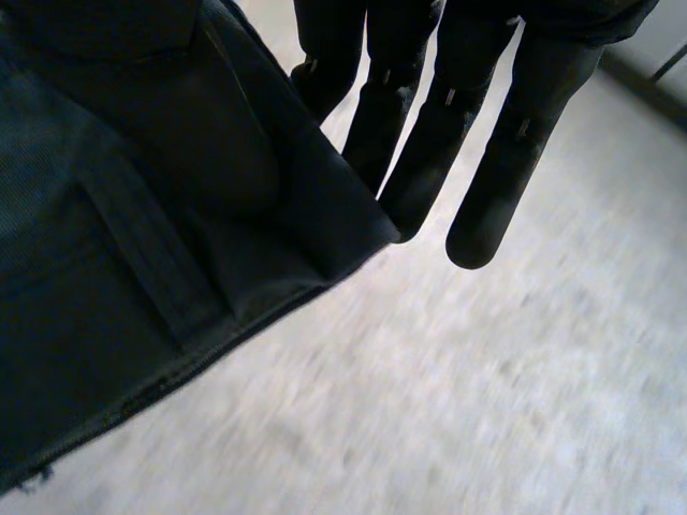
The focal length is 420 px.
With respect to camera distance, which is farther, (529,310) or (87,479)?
(529,310)

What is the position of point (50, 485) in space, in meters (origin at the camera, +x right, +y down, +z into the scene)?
(-0.274, 0.220, 0.398)

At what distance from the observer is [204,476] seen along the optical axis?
0.43m

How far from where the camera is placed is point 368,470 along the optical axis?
0.47 metres

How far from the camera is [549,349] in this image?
2.009 feet

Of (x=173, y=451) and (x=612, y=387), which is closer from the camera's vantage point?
(x=173, y=451)

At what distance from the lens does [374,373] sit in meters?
0.53

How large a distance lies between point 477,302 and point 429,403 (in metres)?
0.17

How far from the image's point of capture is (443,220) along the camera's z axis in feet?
2.22

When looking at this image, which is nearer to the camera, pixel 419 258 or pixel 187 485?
pixel 187 485

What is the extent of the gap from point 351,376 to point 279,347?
3.74 inches

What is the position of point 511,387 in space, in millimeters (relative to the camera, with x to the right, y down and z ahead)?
(232, 181, 567)

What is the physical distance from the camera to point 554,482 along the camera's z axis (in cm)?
52.0

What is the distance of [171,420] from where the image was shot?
446mm

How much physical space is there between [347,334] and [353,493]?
0.18 metres

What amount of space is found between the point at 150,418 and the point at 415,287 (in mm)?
369

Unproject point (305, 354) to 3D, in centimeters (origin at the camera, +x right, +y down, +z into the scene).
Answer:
(-4.2, 12.2, 51.5)

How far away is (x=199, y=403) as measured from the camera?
46.0cm

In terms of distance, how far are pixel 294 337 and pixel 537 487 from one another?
1.145 ft

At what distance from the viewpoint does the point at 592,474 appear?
0.54 meters

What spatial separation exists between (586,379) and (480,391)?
0.18 metres
